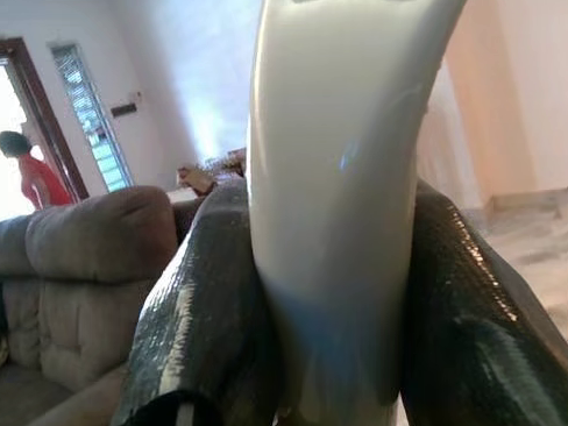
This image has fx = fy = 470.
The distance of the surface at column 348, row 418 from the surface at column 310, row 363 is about 11 mm.
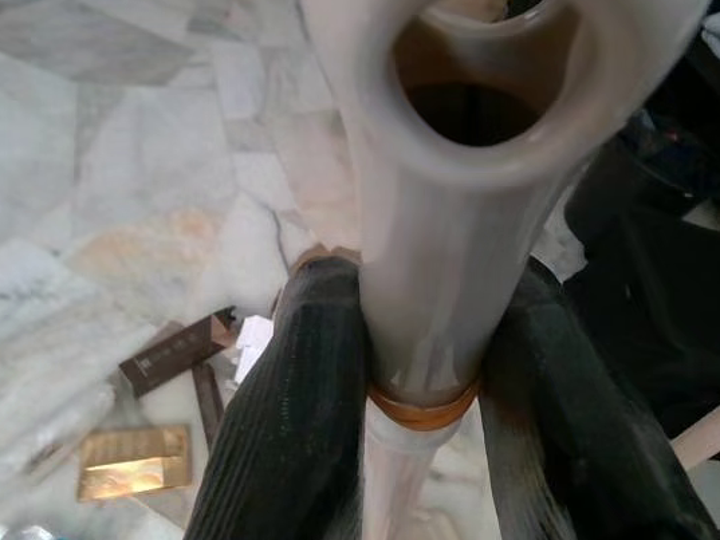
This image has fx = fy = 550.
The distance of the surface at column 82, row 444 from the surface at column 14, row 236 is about 402 mm.
